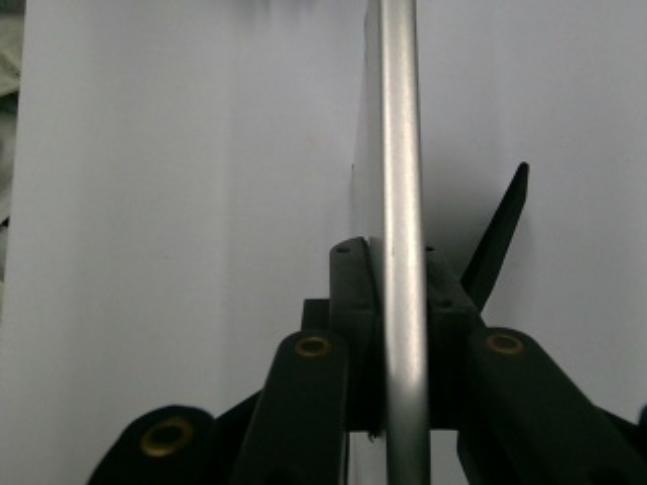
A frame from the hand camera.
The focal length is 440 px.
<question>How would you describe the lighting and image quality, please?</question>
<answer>Rather dim, slightly soft and grainy</answer>
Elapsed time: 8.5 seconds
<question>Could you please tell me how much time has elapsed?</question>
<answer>The elapsed time is 8.5 seconds.</answer>
<question>Give me the depth of the spot at (x=498, y=235). Report lengths in centimeters. Tell me briefly.</question>
<answer>21.0 centimeters, roughly.</answer>
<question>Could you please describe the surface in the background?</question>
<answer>It is a plain, pale whitish-grey surface.</answer>
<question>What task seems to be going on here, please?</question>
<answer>The gripper seems to be holding or grasping a thin, flat object with a silvery edge.</answer>
<question>How far off is the surface at (x=278, y=73) from whoever took this picture in centimeters? Tell me briefly.</question>
<answer>Maybe 23.7 centimeters.</answer>
